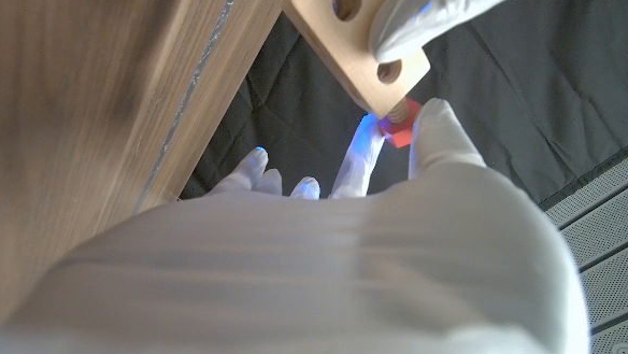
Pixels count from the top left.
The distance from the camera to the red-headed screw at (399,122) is 13.4 centimeters.
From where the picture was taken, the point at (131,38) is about 15.2 centimeters away.
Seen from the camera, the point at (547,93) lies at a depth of 54.3 centimeters.
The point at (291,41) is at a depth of 49.4 centimeters.
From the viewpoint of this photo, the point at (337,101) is 54.4 centimeters away.
